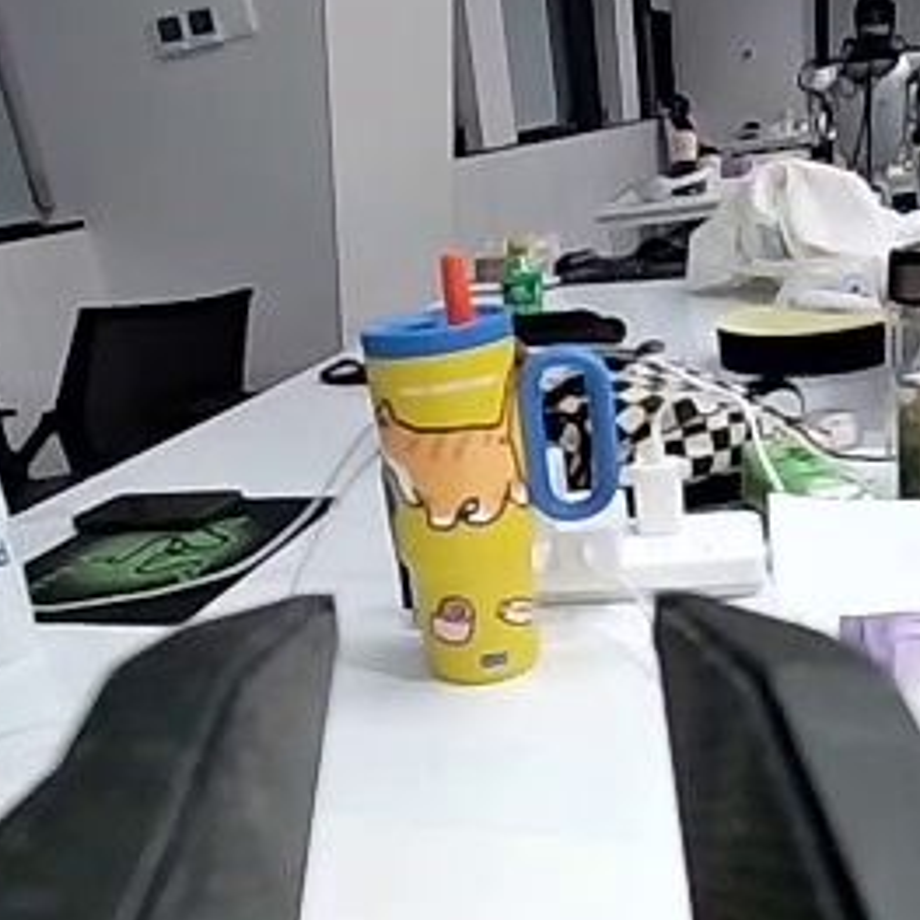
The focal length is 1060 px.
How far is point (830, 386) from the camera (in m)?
1.122
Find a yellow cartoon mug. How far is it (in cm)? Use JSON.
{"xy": [460, 414], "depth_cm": 55.3}
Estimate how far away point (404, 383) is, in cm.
55.0
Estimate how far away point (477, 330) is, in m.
0.545
